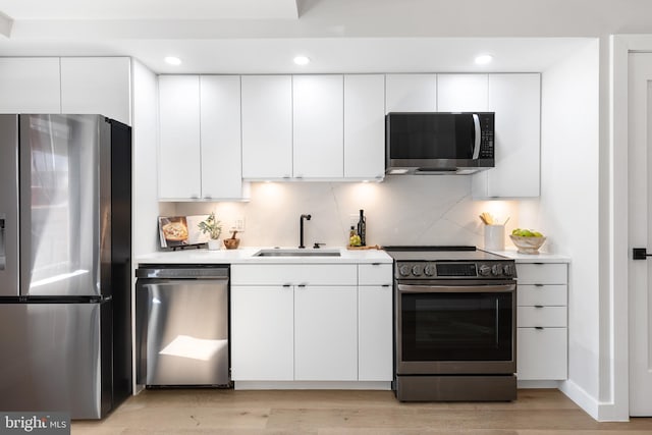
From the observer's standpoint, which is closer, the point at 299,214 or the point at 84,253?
the point at 84,253

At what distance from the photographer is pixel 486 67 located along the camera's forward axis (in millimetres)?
2963

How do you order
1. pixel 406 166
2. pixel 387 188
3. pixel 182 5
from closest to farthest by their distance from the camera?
pixel 182 5, pixel 406 166, pixel 387 188

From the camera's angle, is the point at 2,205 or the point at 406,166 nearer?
the point at 2,205

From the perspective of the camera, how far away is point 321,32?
2459 mm

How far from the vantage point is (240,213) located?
11.3ft

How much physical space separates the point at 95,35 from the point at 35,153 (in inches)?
30.8

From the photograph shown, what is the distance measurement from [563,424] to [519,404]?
0.28 meters

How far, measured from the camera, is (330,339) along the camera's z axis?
9.00 feet

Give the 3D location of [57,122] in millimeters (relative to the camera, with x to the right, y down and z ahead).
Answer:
(-1515, -535, 2332)

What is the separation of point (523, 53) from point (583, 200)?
1021 mm

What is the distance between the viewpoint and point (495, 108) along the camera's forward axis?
120 inches

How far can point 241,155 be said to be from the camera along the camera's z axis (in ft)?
10.1

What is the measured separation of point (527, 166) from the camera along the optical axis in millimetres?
3078

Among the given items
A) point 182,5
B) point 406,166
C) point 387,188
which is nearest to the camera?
point 182,5

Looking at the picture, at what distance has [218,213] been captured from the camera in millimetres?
3436

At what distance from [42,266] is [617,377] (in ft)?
11.1

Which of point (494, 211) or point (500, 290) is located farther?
point (494, 211)

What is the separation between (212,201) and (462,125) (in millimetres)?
1904

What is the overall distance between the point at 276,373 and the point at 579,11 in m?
2.92

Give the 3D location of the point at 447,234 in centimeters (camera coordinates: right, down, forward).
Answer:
(101, 14, 342)

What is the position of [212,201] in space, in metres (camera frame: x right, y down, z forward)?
(-0.87, -0.12, 3.17)

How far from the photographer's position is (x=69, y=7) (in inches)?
91.7
